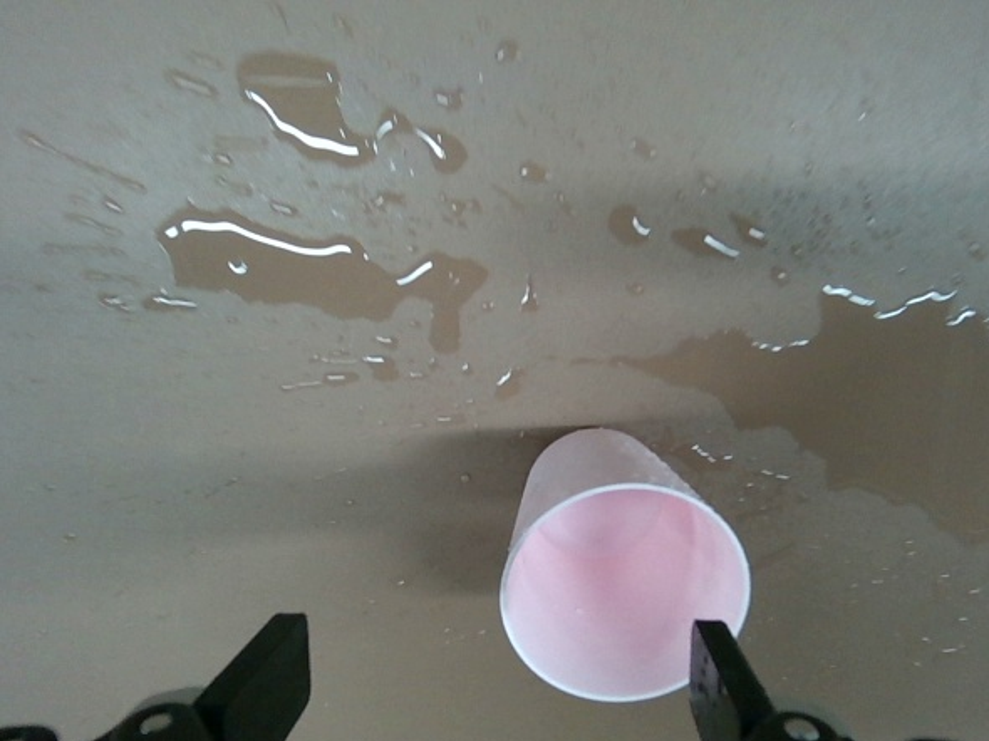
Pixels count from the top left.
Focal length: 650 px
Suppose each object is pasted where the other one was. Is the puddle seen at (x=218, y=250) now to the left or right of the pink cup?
right
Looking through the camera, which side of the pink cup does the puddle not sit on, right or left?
right
